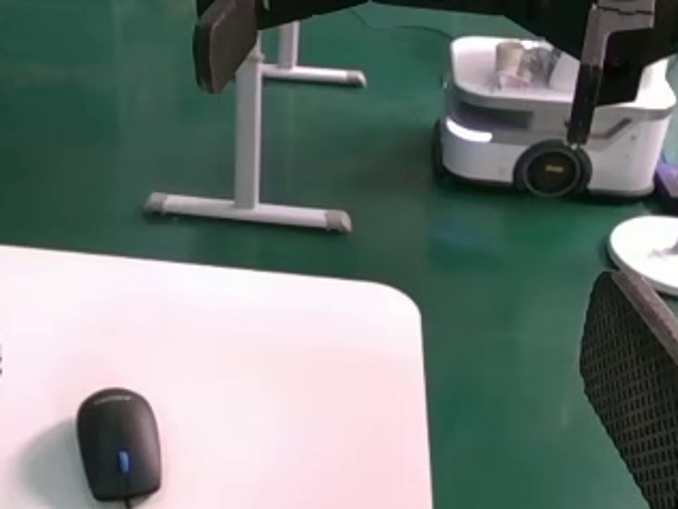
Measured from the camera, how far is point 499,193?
260.7 centimetres

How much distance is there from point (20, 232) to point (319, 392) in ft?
5.517

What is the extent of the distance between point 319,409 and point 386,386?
65 millimetres

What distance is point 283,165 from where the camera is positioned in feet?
8.620

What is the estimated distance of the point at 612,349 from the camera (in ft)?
0.503

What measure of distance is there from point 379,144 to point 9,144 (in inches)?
42.37

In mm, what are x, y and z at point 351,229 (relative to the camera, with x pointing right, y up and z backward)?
(24, 63, -2385)

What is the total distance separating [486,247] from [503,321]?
0.296m

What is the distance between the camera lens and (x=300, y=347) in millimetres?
794

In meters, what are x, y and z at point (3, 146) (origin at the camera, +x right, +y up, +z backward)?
(-0.961, 0.308, -2.563)

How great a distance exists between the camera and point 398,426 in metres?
0.733

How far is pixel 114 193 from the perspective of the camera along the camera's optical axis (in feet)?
7.915

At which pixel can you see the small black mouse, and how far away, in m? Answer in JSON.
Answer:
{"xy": [118, 441], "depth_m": 0.616}

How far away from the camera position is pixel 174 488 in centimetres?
65.3

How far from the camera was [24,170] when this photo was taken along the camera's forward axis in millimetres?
2475

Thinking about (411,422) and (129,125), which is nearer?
(411,422)

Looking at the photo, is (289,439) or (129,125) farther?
(129,125)
